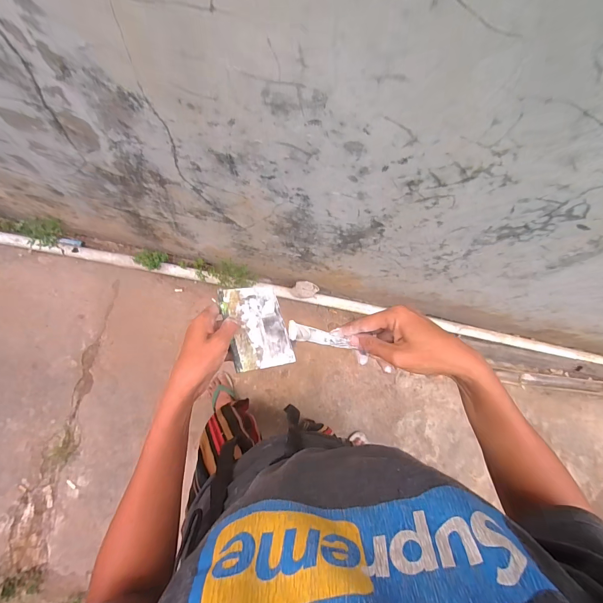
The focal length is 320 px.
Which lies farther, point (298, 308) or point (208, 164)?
point (298, 308)

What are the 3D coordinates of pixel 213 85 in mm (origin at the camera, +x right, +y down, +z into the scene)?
(-126, -309, 458)

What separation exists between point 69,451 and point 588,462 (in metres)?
1.982

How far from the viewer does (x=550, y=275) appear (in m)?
0.802

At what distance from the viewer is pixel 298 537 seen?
0.681ft

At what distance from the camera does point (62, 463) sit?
107.4cm

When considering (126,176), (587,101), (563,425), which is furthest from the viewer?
(563,425)

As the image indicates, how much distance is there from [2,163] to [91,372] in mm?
703

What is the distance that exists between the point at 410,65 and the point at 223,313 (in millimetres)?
376

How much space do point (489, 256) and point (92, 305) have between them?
1331 millimetres

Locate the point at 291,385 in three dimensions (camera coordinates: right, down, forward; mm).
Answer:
(-40, 328, 1257)

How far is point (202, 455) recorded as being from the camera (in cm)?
58.3

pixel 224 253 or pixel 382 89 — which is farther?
pixel 224 253

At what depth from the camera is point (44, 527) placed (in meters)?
1.026

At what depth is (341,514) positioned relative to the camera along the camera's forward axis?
0.236m

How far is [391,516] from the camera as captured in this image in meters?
0.230

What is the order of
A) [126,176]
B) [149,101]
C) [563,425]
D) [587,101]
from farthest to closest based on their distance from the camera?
[563,425] → [126,176] → [149,101] → [587,101]

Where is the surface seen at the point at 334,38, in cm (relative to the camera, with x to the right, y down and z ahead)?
(3.8, -30.1, 36.7)

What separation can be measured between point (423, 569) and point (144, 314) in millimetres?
1268

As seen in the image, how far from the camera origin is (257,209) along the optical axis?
0.787m

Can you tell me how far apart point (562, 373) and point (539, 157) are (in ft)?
4.269

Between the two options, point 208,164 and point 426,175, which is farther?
point 208,164

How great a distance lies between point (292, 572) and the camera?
19.0 centimetres
